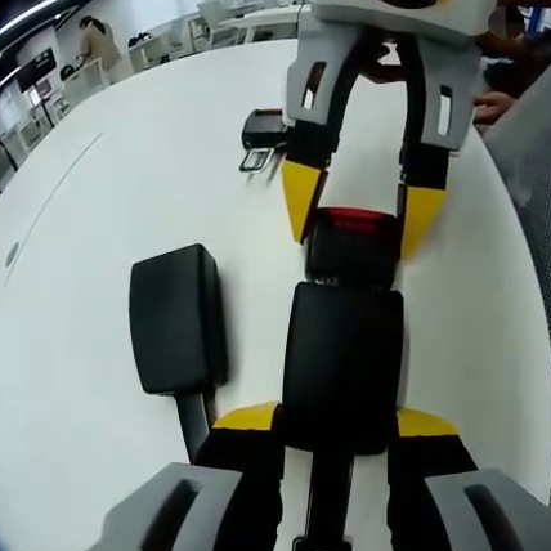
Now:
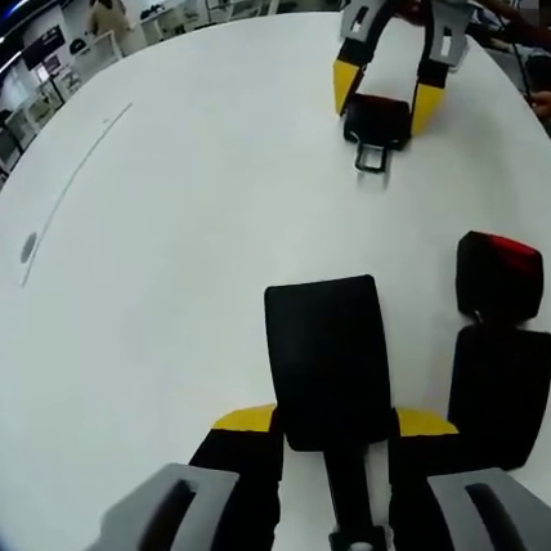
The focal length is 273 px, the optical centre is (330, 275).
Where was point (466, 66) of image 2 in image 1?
hidden
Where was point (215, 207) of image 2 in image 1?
[141, 212]
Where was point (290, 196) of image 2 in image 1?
[193, 199]
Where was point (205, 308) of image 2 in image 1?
[121, 286]
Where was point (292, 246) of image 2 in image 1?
[185, 236]
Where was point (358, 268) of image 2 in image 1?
[230, 249]
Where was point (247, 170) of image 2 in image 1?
[168, 182]
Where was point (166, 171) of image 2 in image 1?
[115, 188]
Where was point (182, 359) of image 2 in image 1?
[101, 325]
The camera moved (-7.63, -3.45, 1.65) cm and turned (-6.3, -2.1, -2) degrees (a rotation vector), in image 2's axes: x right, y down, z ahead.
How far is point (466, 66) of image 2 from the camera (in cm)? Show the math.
In image 1: hidden, so can't triangulate
Depth ≈ 28.3 cm
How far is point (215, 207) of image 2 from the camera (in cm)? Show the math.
In image 1: (141, 212)
Lens distortion: too large to triangulate
Depth ≈ 17.6 cm
